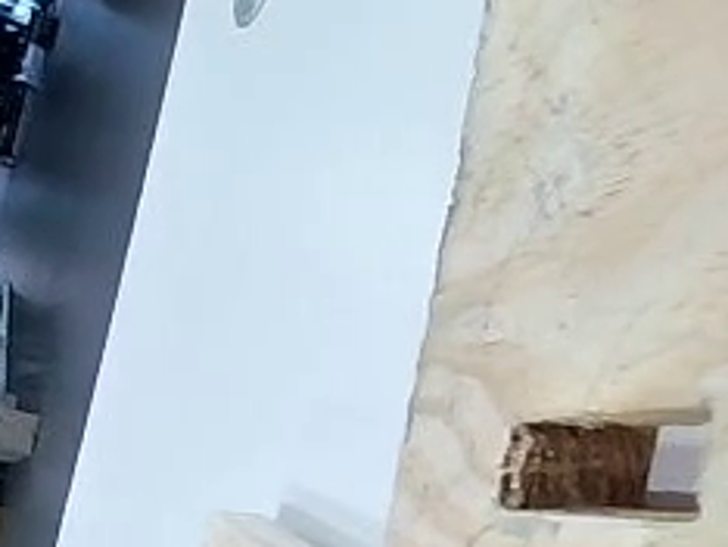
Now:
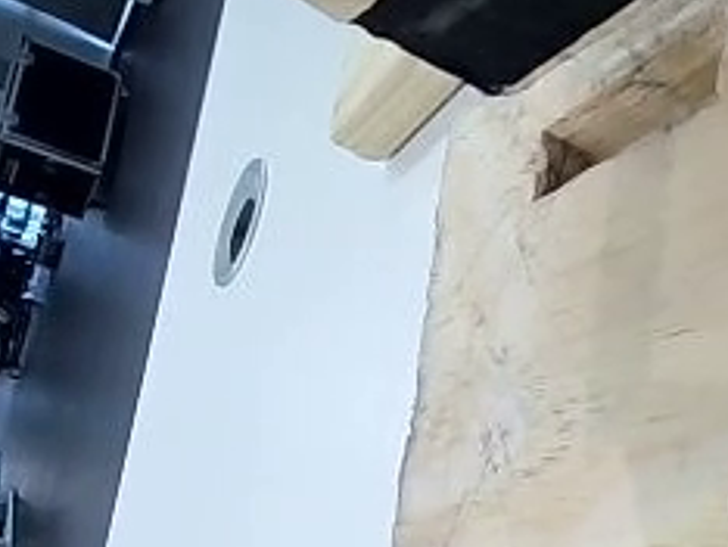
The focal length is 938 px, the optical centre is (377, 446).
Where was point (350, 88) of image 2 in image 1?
out of view
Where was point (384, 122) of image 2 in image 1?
out of view
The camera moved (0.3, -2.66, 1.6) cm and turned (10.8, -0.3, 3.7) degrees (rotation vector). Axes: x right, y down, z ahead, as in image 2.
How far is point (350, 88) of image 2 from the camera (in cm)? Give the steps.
In image 1: out of view, so can't triangulate
Depth by eye ≈ 25.7 cm
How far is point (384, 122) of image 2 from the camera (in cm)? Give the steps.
In image 1: out of view, so can't triangulate
Depth by eye ≈ 25.4 cm
